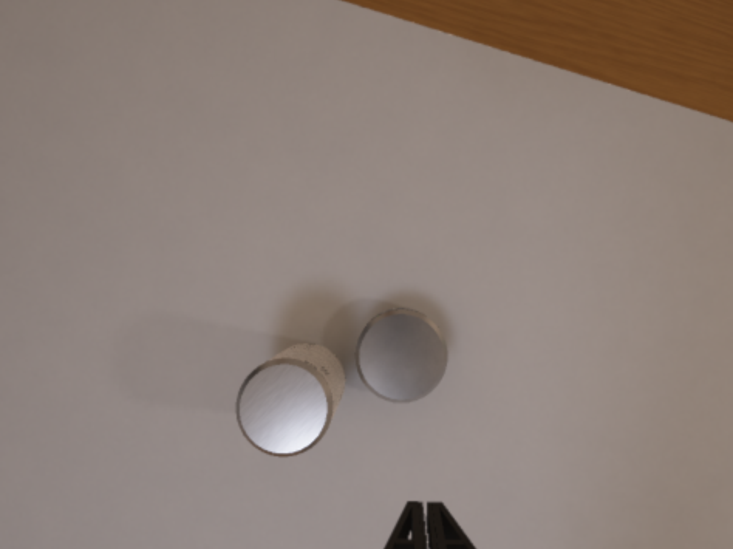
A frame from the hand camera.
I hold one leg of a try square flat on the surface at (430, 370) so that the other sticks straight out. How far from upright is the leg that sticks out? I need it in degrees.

1

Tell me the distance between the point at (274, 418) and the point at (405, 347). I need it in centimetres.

13.3

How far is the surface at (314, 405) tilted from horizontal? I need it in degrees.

0

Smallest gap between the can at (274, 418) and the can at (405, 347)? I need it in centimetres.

1.5

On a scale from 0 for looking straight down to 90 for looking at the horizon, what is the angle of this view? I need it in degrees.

3

